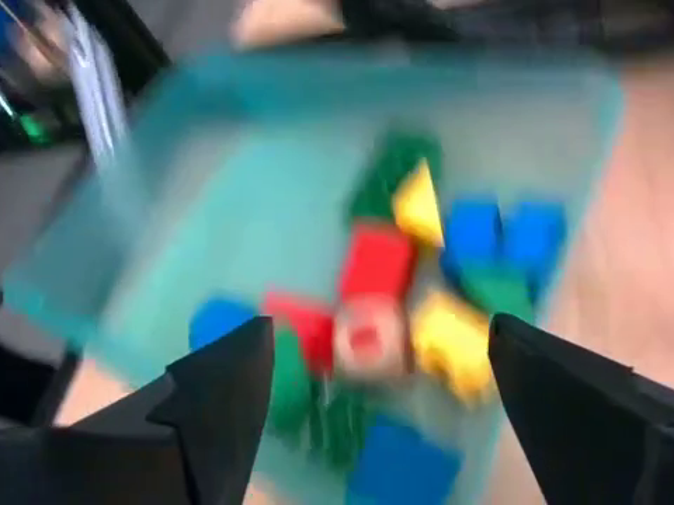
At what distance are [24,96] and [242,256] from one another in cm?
33.5

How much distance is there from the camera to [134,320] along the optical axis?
0.280 metres

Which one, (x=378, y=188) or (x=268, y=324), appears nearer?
(x=268, y=324)

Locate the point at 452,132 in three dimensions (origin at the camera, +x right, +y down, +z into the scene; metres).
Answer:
(0.066, -0.068, 0.257)

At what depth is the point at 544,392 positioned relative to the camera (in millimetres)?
83

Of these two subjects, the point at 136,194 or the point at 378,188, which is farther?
the point at 136,194

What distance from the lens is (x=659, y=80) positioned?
9.38 inches

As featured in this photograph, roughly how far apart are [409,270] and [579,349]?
125mm

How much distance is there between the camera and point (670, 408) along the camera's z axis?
0.206 ft

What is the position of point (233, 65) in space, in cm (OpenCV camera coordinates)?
(-6.3, -11.5, 28.0)

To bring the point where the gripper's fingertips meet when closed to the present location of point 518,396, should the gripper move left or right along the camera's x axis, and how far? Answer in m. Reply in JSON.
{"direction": "right", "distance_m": 0.026}

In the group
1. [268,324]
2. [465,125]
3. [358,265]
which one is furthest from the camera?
[465,125]

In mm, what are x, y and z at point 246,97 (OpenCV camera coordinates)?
(-60, -103, 301)

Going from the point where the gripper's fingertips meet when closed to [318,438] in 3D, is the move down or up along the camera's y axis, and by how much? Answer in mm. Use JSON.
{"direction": "down", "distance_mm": 63}

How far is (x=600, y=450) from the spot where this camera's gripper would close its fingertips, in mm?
51

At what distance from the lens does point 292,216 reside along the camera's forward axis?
278 mm

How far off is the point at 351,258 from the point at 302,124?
0.128 meters

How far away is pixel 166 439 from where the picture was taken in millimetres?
55

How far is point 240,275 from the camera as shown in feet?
0.882

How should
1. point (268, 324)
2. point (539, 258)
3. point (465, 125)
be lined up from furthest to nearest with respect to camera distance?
point (465, 125) → point (539, 258) → point (268, 324)

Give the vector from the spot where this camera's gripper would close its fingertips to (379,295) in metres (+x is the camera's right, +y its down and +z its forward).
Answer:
(0.007, 0.000, 0.090)

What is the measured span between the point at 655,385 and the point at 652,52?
0.233m

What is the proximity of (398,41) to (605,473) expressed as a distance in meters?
0.244

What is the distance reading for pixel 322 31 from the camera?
13.02 inches

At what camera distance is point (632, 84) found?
0.797 ft

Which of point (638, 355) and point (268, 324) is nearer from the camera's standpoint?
point (268, 324)

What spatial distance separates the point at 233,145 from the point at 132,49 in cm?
8.9
